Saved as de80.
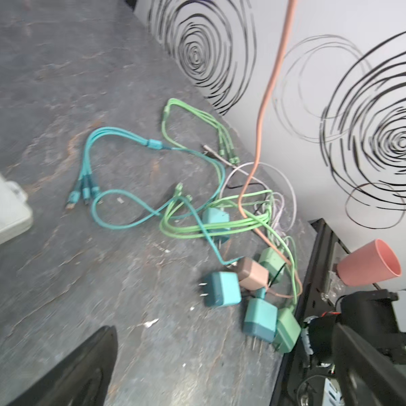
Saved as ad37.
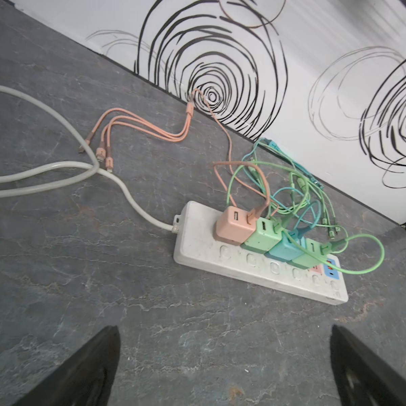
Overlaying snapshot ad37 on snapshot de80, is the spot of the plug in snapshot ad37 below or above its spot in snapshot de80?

Above

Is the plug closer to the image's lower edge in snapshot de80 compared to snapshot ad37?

Yes

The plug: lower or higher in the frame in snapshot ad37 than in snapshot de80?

Higher

